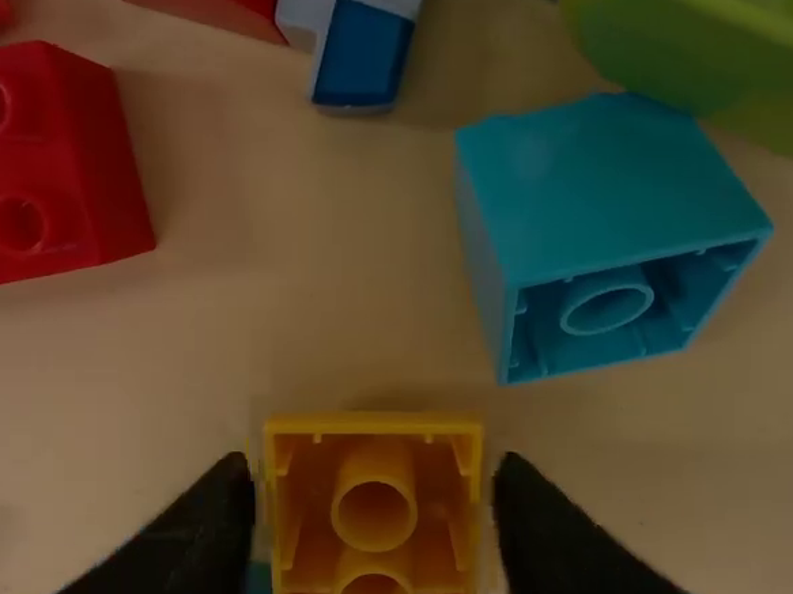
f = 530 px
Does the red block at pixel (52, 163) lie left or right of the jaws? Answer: Left
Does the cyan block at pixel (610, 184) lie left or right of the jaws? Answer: Right
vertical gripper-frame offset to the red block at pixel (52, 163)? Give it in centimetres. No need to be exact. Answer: Up by 6 cm
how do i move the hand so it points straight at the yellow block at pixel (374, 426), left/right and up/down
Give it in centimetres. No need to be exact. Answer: Right by 0 cm, up by 2 cm
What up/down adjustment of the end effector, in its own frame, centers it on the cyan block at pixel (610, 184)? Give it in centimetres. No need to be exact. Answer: Up by 5 cm
